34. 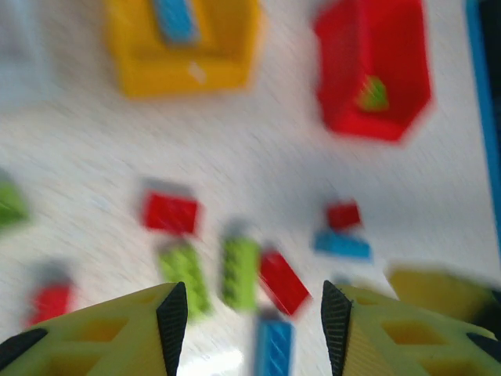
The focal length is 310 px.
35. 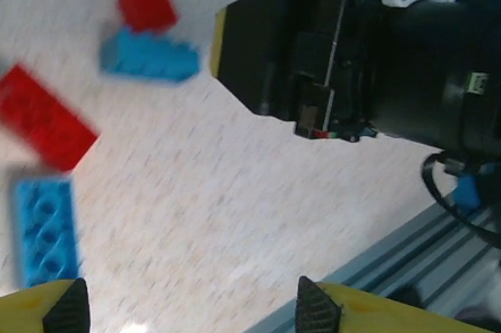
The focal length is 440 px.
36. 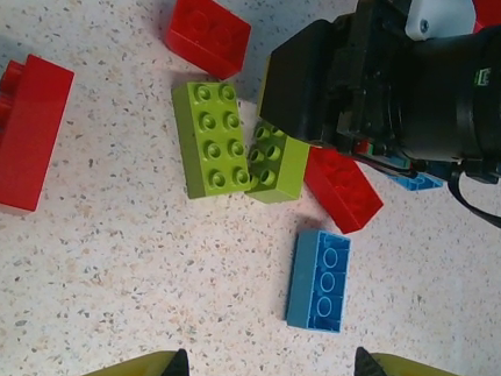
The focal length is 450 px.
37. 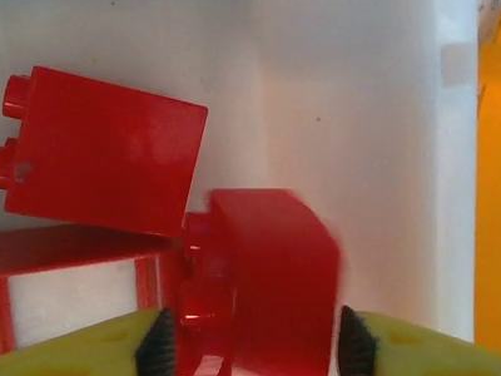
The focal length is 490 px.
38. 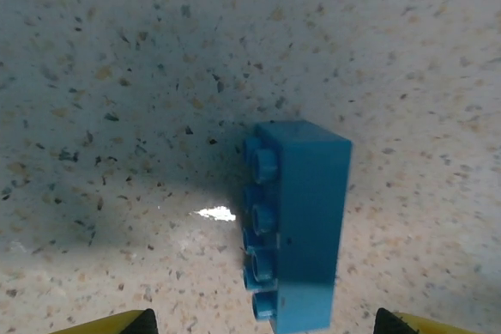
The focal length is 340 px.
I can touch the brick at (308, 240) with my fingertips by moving one centimetre right, two centimetres up and one centimetre forward.
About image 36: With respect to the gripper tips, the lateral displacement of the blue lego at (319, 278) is three centimetres right.
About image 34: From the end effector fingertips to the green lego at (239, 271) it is eighteen centimetres.
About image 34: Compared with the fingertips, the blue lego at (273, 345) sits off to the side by two centimetres right.
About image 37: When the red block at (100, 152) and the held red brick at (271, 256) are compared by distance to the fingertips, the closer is the held red brick.
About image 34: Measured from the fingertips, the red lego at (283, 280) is twenty-two centimetres away.
